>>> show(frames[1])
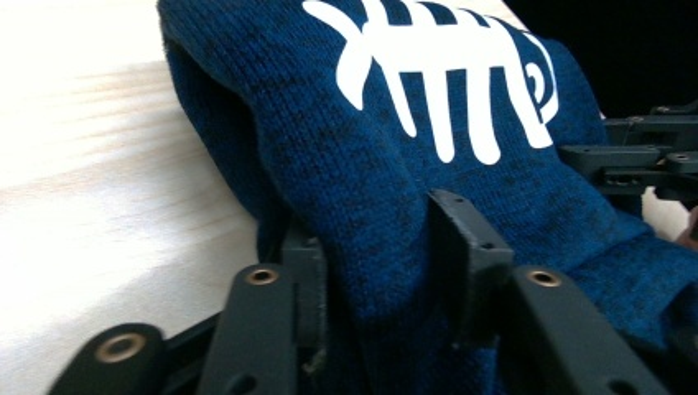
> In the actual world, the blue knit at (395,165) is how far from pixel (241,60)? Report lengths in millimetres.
38 mm
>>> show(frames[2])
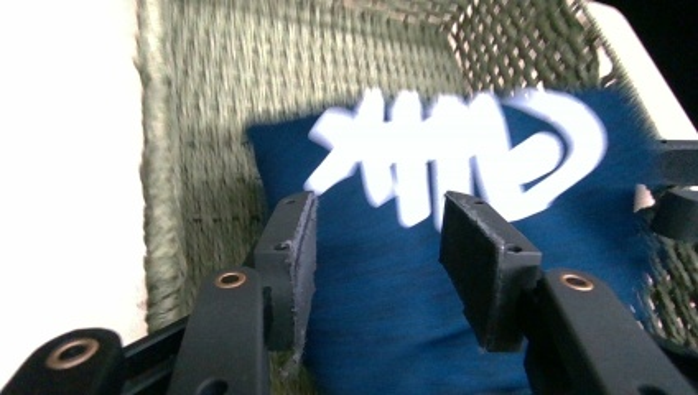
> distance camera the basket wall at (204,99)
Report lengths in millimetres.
226 mm
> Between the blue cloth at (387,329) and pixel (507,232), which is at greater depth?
The blue cloth at (387,329)
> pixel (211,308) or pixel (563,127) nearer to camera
Pixel (211,308)
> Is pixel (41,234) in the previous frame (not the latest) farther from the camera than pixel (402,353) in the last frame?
Nope
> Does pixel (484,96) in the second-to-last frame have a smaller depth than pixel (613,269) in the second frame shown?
Yep
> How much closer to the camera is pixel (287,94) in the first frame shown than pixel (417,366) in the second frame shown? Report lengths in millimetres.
77 mm
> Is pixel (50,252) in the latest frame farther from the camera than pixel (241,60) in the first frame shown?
Yep
